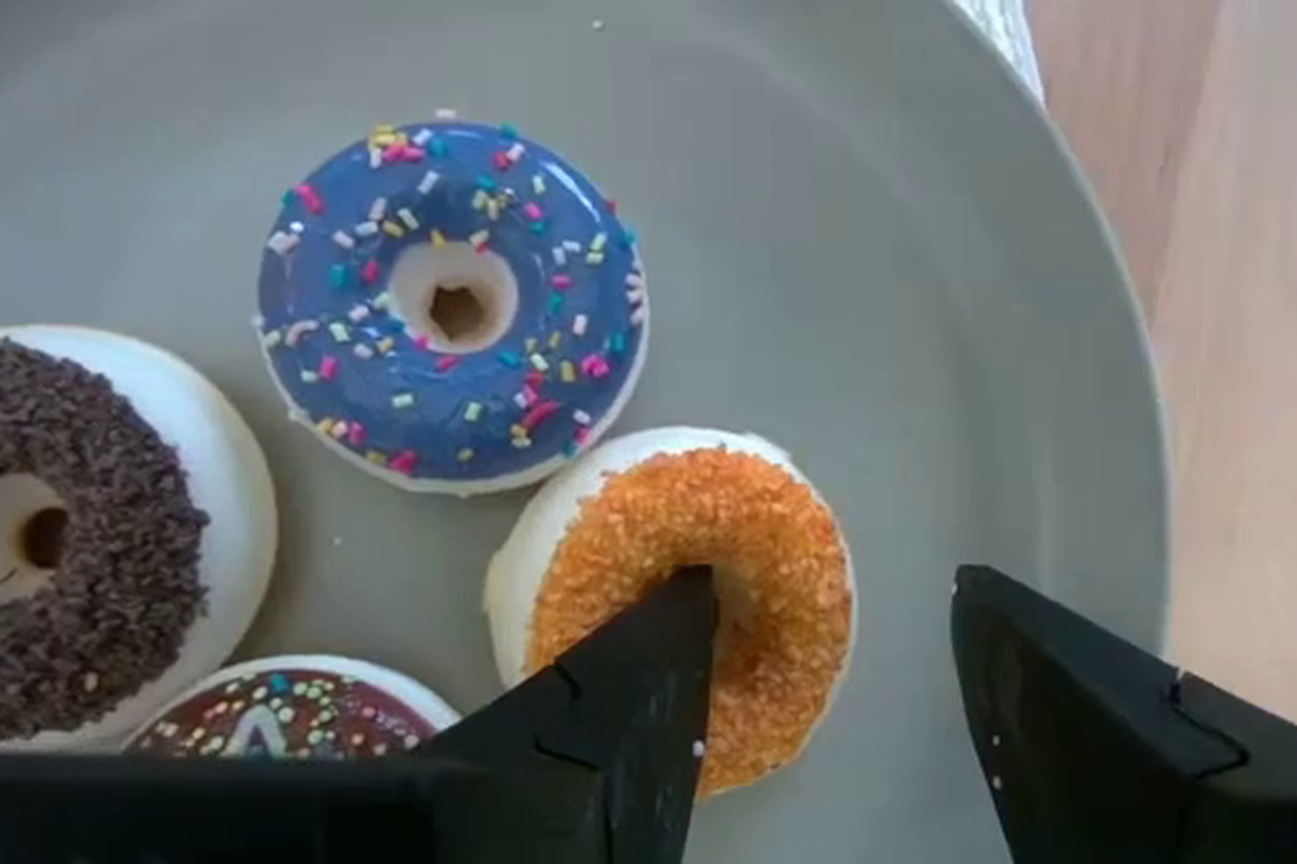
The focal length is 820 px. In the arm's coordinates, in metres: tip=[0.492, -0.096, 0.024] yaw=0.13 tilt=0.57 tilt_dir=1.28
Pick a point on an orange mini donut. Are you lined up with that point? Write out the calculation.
Orange mini donut: at (756, 568)
Where the gripper would land: (812, 604)
Gap right in the picture ≈ -0.010 m
Gap up in the picture ≈ 0.004 m
Picture right, in the arm's axes = (cos(yaw), sin(yaw)) = (cos(0.13), sin(0.13)) = (0.992, 0.130)
Picture up, in the arm's axes = (-sin(yaw), cos(yaw)) = (-0.130, 0.992)
Move = gap right · picture right + gap up · picture up = -0.010 · (0.992, 0.130) + 0.004 · (-0.130, 0.992) = (-0.010, 0.003) m
Target = tip + move = (0.492, -0.096) + (-0.010, 0.003) = (0.482, -0.093) m
Distance to move = √((-0.010)² + 0.003²) = 0.010 m
Lined up (within 0.02 m)? 0.010 < 0.02, so yes
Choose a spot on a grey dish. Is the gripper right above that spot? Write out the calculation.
Grey dish: at (935, 253)
Where the gripper would land: (812, 604)
Gap right in the picture ≈ 0.024 m
Gap up in the picture ≈ 0.055 m
Picture right, in the arm's axes = (cos(yaw), sin(yaw)) = (cos(0.13), sin(0.13)) = (0.992, 0.130)
Picture up, in the arm's axes = (-sin(yaw), cos(yaw)) = (-0.130, 0.992)
Move = gap right · picture right + gap up · picture up = 0.024 · (0.992, 0.130) + 0.055 · (-0.130, 0.992) = (0.017, 0.058) m
Target = tip + move = (0.492, -0.096) + (0.017, 0.058) = (0.509, -0.038) m
Distance to move = √(0.017² + 0.058²) = 0.060 m
Lined up (within 0.02 m)? 0.060 ≥ 0.02, so no
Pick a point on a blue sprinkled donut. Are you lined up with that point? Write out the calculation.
Blue sprinkled donut: at (452, 298)
Where the gripper would land: (812, 604)
Gap right in the picture ≈ -0.048 m
Gap up in the picture ≈ 0.037 m
Picture right, in the arm's axes = (cos(yaw), sin(yaw)) = (cos(0.13), sin(0.13)) = (0.992, 0.130)
Picture up, in the arm's axes = (-sin(yaw), cos(yaw)) = (-0.130, 0.992)
Move = gap right · picture right + gap up · picture up = -0.048 · (0.992, 0.130) + 0.037 · (-0.130, 0.992) = (-0.052, 0.030) m
Target = tip + move = (0.492, -0.096) + (-0.052, 0.030) = (0.440, -0.066) m
Distance to move = √((-0.052)² + 0.030²) = 0.060 m
Lined up (within 0.02 m)? 0.060 ≥ 0.02, so no
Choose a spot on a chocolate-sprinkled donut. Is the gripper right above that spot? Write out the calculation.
Chocolate-sprinkled donut: at (28, 545)
Where the gripper would land: (812, 604)
Gap right in the picture ≈ -0.093 m
Gap up in the picture ≈ 0.006 m
Picture right, in the arm's axes = (cos(yaw), sin(yaw)) = (cos(0.13), sin(0.13)) = (0.992, 0.130)
Picture up, in the arm's axes = (-sin(yaw), cos(yaw)) = (-0.130, 0.992)
Move = gap right · picture right + gap up · picture up = -0.093 · (0.992, 0.130) + 0.006 · (-0.130, 0.992) = (-0.093, -0.006) m
Target = tip + move = (0.492, -0.096) + (-0.093, -0.006) = (0.399, -0.102) m
Distance to move = √((-0.093)² + (-0.006)²) = 0.093 m
Lined up (within 0.02 m)? 0.093 ≥ 0.02, so no
